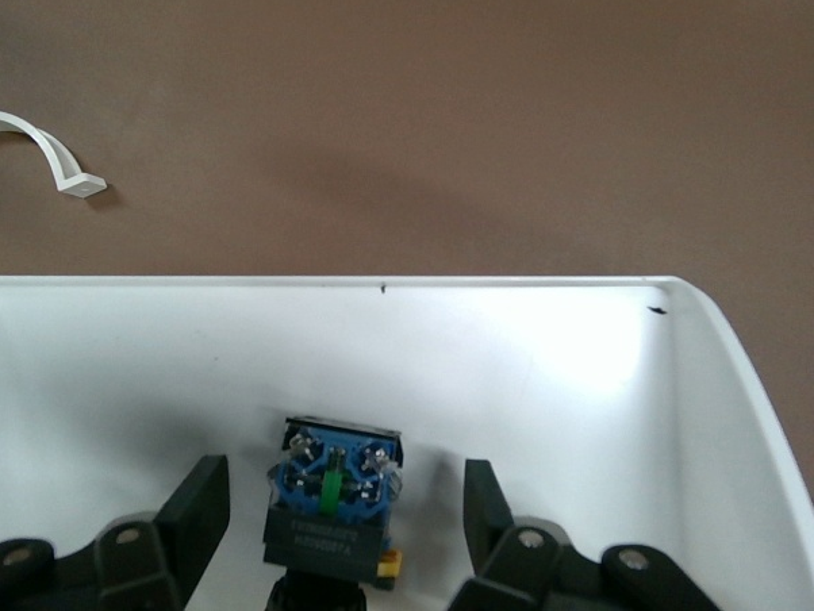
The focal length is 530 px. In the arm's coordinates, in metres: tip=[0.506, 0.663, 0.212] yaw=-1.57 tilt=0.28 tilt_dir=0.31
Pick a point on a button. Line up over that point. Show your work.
Button: pixel (344, 503)
Where the gripper would land: (350, 479)
Gap right in the image ≈ 0.000 m
Gap up in the image ≈ -0.004 m
Image right, in the arm's axes = (cos(yaw), sin(yaw)) = (cos(-1.57), sin(-1.57)) = (0.001, -1.000)
Image up, in the arm's axes = (-sin(yaw), cos(yaw)) = (1.000, 0.001)
Move = gap right * image right + gap up * image up = 0.000 * (0.001, -1.000) + (-0.004) * (1.000, 0.001) = (-0.004, 0.000) m
Target = tip + move = (0.506, 0.663) + (-0.004, 0.000) = (0.502, 0.663) m
Distance to move = sqrt((-0.004)^2 + 0.000^2) = 0.004 m
Lined up before the move (within 0.02 m)? 0.004 < 0.02, so yes
